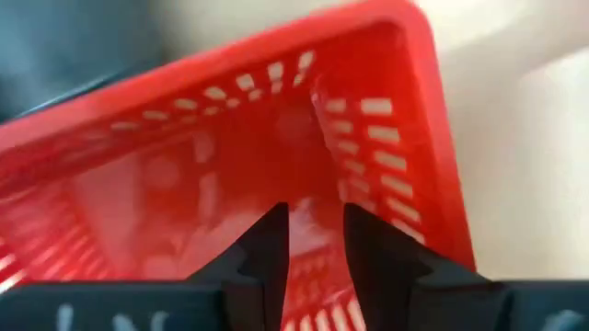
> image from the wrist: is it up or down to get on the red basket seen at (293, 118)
up
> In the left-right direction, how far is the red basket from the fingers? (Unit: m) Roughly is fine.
left: 0.01 m
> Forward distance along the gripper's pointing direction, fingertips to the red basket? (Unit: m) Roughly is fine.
0.04 m
